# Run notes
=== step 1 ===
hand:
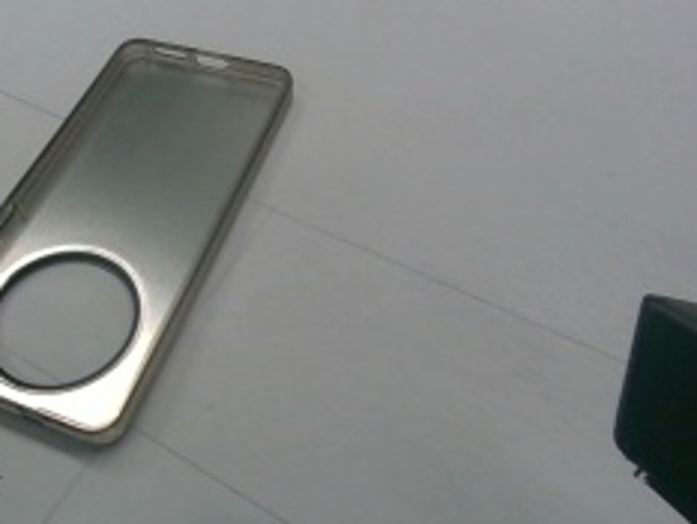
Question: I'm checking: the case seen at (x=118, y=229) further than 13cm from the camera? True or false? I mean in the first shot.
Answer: True.

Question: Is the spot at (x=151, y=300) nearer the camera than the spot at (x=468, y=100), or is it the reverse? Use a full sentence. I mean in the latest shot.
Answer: From the camera's viewpoint, the closer of the spot at (x=151, y=300) and the spot at (x=468, y=100) is the spot at (x=151, y=300).

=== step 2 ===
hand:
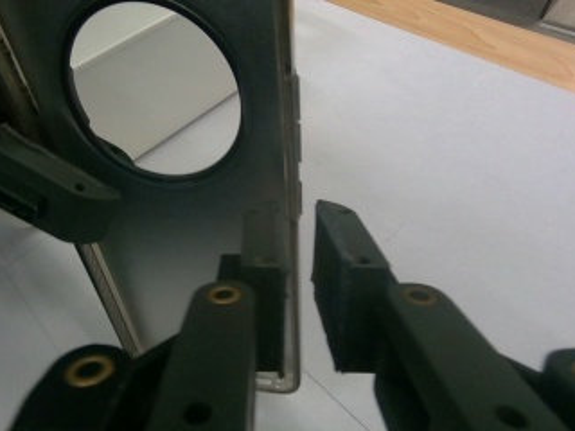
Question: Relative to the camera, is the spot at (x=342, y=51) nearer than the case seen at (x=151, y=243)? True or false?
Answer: False.

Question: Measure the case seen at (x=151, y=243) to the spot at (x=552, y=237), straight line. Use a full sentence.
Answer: The case seen at (x=151, y=243) and the spot at (x=552, y=237) sit about 23.7cm from each other.

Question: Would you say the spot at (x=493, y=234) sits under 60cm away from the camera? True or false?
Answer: True.

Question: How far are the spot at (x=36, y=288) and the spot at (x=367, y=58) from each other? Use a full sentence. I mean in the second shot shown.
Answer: As the crow flies, the spot at (x=36, y=288) to the spot at (x=367, y=58) is 32.5cm.

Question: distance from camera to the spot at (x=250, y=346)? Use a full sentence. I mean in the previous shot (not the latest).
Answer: The range from the camera to the spot at (x=250, y=346) is 21.0cm.

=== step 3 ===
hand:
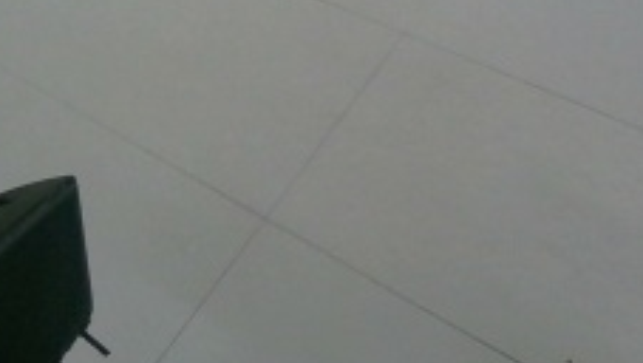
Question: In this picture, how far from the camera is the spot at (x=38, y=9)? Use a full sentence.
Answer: The camera sees the spot at (x=38, y=9) at a depth of 26.7cm.

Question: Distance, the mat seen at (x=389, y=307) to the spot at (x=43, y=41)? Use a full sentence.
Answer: From the mat seen at (x=389, y=307) to the spot at (x=43, y=41) it is 18.2cm.

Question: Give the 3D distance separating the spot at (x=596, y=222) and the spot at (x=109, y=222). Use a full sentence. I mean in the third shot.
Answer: Measured in 3D, the distance from the spot at (x=596, y=222) to the spot at (x=109, y=222) is 16.1cm.

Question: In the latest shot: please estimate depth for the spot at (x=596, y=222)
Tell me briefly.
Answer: The camera is separated from the spot at (x=596, y=222) by 19.4cm.

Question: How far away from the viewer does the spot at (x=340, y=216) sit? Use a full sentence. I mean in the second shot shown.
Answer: The estimated depth of the spot at (x=340, y=216) from the camera is 9.6cm.

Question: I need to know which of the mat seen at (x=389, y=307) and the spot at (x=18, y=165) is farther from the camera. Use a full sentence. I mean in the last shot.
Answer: Comparing the spot at (x=18, y=165) and the mat seen at (x=389, y=307), the more distant object is the spot at (x=18, y=165).

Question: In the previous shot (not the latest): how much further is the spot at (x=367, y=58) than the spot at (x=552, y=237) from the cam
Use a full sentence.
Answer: Relative to the spot at (x=552, y=237), the spot at (x=367, y=58) is further back by 11.1cm.

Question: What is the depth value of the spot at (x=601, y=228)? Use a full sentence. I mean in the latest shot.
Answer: Judging by eye, the spot at (x=601, y=228) is 19.3cm from the camera.

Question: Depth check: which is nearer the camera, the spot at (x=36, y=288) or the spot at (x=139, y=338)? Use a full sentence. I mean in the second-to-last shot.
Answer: When the spot at (x=36, y=288) and the spot at (x=139, y=338) are compared by distance to the camera, the closer is the spot at (x=139, y=338).

